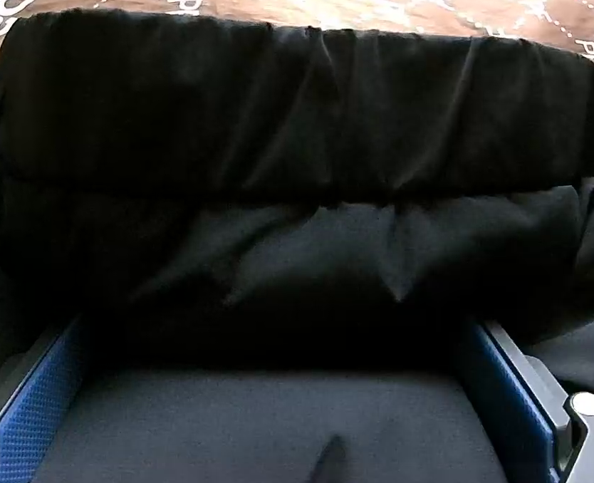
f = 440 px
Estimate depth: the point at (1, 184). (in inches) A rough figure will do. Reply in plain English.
From the lens, the point at (1, 184) is about 4 inches away.

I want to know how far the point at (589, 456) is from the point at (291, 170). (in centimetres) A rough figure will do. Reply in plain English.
The distance separating the point at (589, 456) and the point at (291, 170) is roughly 9 centimetres.

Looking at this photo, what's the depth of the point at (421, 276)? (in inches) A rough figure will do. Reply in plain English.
The point at (421, 276) appears at a camera distance of 4 inches.

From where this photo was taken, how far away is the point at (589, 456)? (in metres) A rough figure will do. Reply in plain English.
In camera coordinates, the point at (589, 456) has a depth of 0.06 metres.

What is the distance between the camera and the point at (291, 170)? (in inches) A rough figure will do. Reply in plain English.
The point at (291, 170) sits 4 inches from the camera.

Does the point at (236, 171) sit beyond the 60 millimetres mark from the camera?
yes

